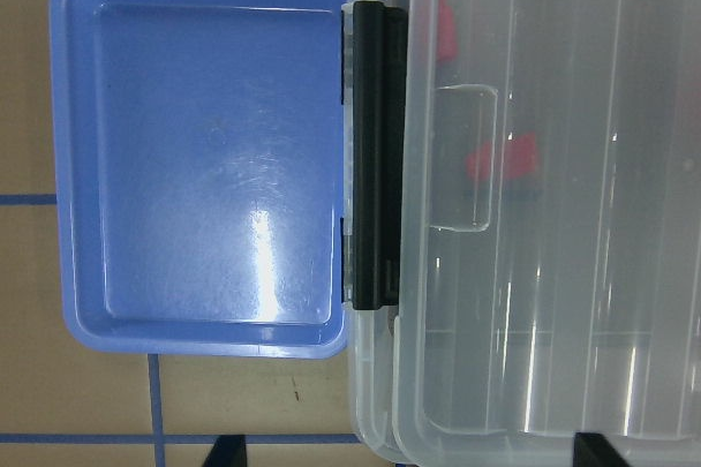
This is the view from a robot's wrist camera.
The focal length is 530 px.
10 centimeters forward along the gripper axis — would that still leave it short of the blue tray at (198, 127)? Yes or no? Yes.
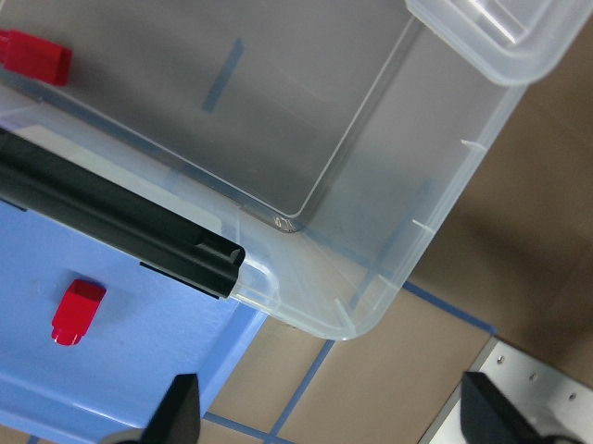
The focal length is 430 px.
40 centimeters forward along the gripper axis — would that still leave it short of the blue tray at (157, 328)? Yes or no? No.
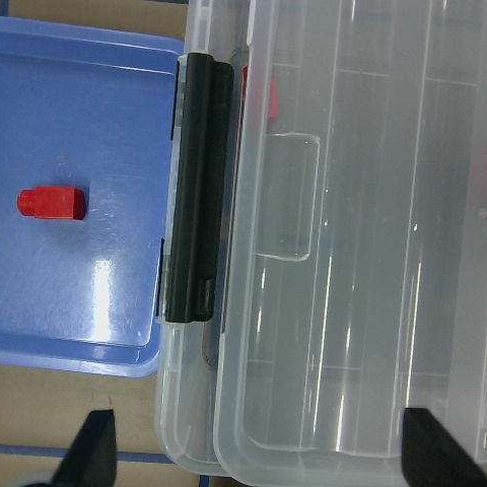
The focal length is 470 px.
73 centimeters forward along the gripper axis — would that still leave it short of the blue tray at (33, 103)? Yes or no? No.
